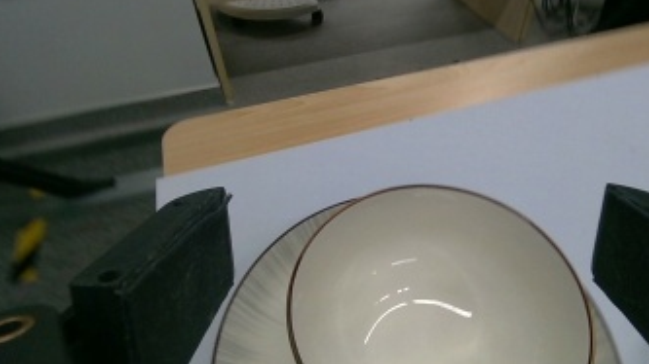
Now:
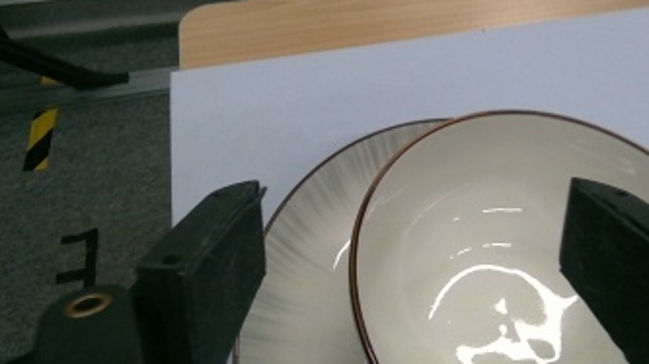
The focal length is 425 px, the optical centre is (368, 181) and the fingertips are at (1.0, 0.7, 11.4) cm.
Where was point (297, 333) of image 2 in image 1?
out of view
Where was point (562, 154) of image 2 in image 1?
[458, 218]
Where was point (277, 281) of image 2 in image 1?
[243, 335]
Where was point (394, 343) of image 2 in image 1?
out of view
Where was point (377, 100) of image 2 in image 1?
[325, 185]
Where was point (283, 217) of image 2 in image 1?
[247, 284]
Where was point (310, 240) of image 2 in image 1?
[270, 301]
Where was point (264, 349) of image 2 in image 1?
out of view
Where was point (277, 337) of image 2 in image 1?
out of view
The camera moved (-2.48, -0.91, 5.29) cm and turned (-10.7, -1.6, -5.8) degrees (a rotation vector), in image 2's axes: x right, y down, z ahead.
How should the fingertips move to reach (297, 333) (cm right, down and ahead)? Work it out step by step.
In image 1: out of view, so can't triangulate
Depth by eye ≈ 16.1 cm
Right of the camera = (x - centre x) · depth / focal length = (297 - 368) · 16.1 / 425 = -2.7 cm
Down from the camera = (y - centre y) · depth / focal length = (333 - 181) · 16.1 / 425 = 5.8 cm
From the fingertips = (right, down, depth) - fingertips = (-2.7, 5.8, 16.1) - (1.0, 0.7, 11.4) = (-3.7, 5.1, 4.7) cm
Would closing now pinch that exact spot? no
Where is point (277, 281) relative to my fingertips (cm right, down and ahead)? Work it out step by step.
In image 1: (243, 335)
Lens distortion: small
Corrected for the turn = (243, 335) rotated by (10.7, 1.6, 5.8) degrees = (251, 237)
Shift in y = 237 - 281 = -44 px
Pixels from centre = 237 - 181 = 56 px
Depth = (focal length · move down - pixels from centre · move ahead) / shift = (425 · (-0.91) - 56 · 5.29) / (-44) = (-386.75 - 296.24) / (-44) = -682.99 / (-44) = 15.5 cm
Right of the camera = (x - centre x) · depth / focal length = (277 - 368) · 15.5 / 425 = -3.3 cm
Down from the camera = (y - centre y) · depth / focal length = (281 - 181) · 15.5 / 425 = 3.6 cm
From the fingertips = (right, down, depth) - fingertips = (-3.3, 3.6, 15.5) - (1.0, 0.7, 11.4) = (-4.3, 2.9, 4.1) cm
Would closing now pinch that exact spot? no
